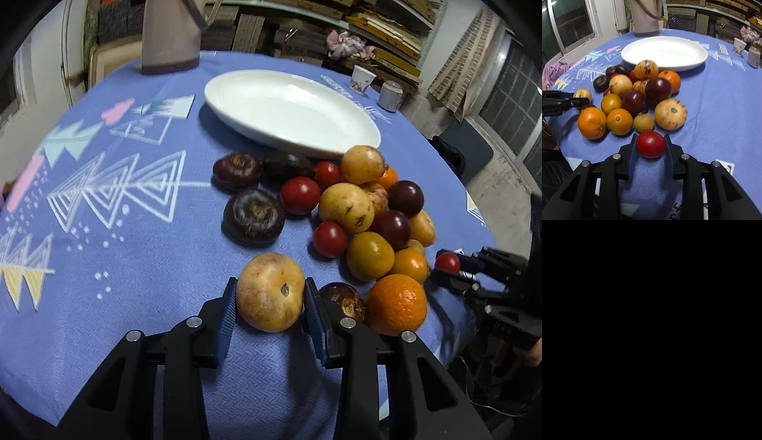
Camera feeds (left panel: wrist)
**Let me check the distance from the empty white oval plate at (288, 108) to the tan round fruit at (270, 292). I need it in millimetres. A rough figure will do.**
284 mm

**How wide is the tan round fruit at (270, 292) where the fingers would close on it? I need it in millimetres. A rough figure will do.**
36 mm

**what is distance of the tan round fruit at (270, 292) to the camera
I need it in millimetres. A rough figure will do.**
98 mm

